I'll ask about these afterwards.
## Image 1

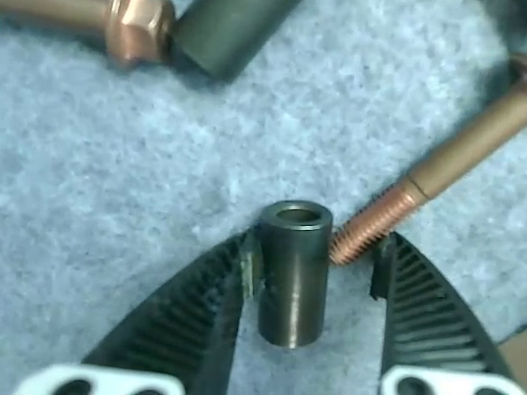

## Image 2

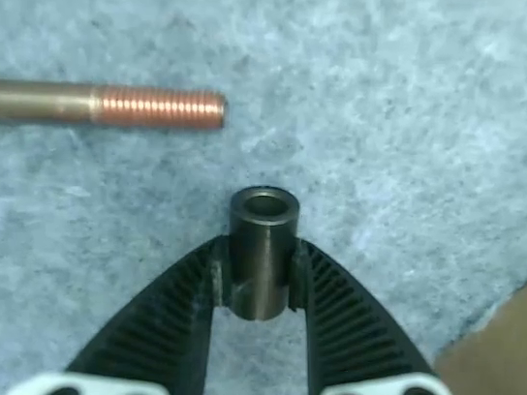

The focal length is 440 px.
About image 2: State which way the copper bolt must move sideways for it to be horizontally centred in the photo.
right
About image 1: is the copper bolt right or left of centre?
right
